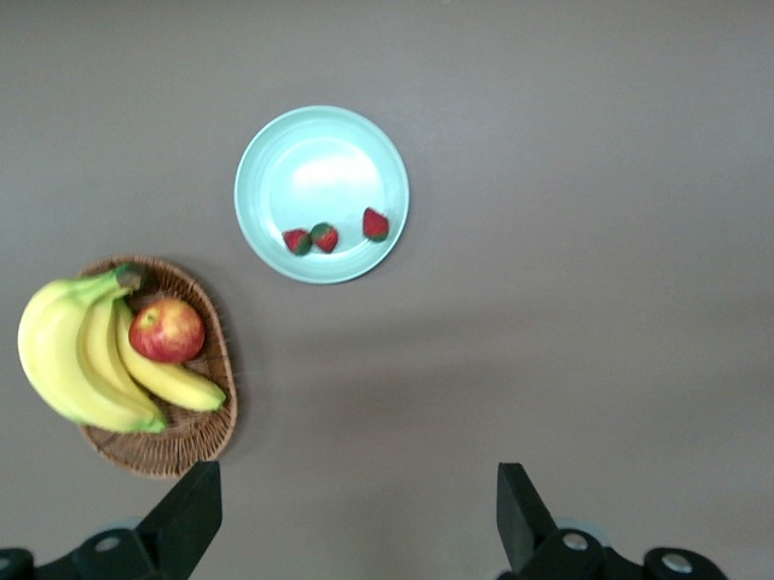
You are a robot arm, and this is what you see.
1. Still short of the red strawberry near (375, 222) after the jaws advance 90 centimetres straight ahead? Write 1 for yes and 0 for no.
0
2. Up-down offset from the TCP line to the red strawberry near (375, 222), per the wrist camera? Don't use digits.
Up: eleven centimetres.
